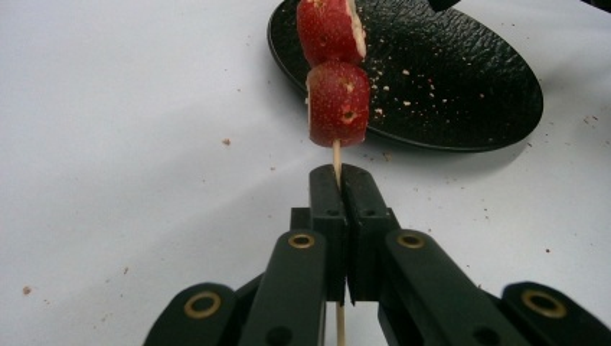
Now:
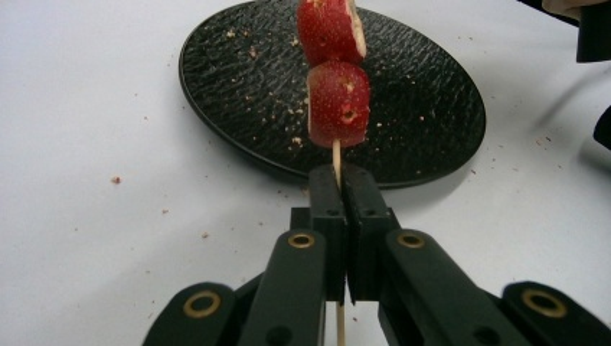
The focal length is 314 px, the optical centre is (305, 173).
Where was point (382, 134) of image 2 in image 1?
[448, 109]
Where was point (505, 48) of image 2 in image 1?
[546, 34]
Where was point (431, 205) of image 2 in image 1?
[496, 171]
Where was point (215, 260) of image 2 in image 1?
hidden
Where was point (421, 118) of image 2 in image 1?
[481, 96]
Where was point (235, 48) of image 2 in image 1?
hidden
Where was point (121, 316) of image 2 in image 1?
[256, 249]
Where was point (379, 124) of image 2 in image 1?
[445, 100]
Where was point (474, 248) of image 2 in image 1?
[538, 208]
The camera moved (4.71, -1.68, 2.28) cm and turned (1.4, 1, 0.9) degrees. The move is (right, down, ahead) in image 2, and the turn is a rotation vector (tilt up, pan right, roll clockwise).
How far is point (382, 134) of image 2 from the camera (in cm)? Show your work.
Same point in image 1: (448, 109)
Lens distortion: small
Corrected for the turn = (448, 109) rotated by (-1.4, -1, -0.9) degrees = (440, 115)
Disparity in x = 440 − 382 = 58 px
Pixels from centre = 440 − 305 = 135 px
Depth = (focal length × move right − pixels from centre × move ahead) / disparity = (314 × 4.71 − 135 × 2.28) / 58 = (1478.94 − 307.8) / 58 = 1171.14 / 58 = 20.2 cm
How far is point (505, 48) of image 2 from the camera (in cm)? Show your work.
Same point in image 1: (546, 34)
Lens distortion: small
Corrected for the turn = (546, 34) rotated by (-1.4, -1, -0.9) degrees = (533, 41)
Disparity in x = 533 − 505 = 28 px
Pixels from centre = 533 − 305 = 228 px
Depth = (focal length × move right − pixels from centre × move ahead) / disparity = (314 × 4.71 − 228 × 2.28) / 28 = (1478.94 − 519.84) / 28 = 959.1 / 28 = 34.3 cm
